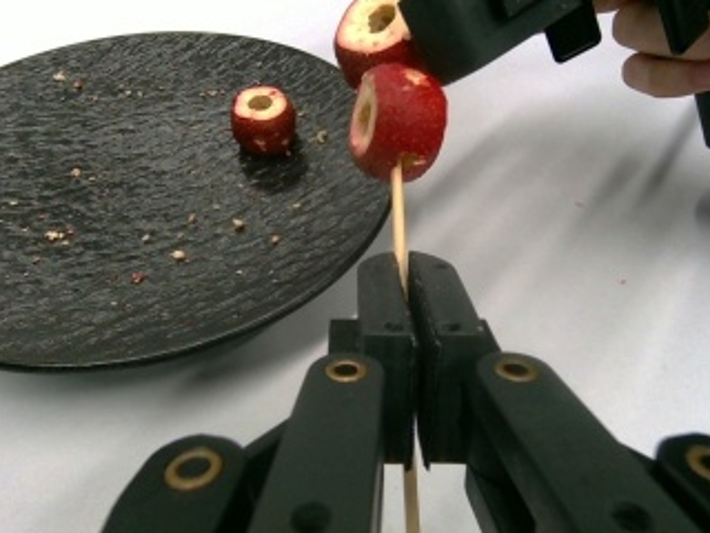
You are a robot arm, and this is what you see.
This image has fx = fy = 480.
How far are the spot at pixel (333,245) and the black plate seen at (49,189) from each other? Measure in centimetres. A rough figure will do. Roughly 12 centimetres in a straight line.
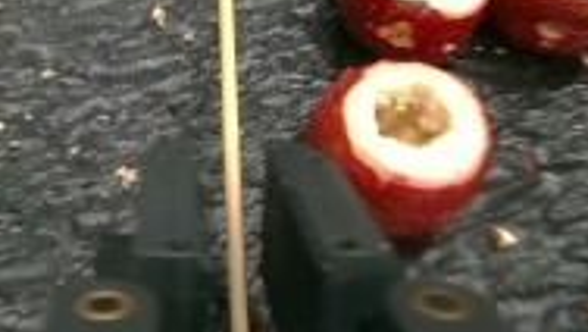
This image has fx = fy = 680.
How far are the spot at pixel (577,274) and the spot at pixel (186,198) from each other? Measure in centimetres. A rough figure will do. Roughly 8 centimetres in a straight line.
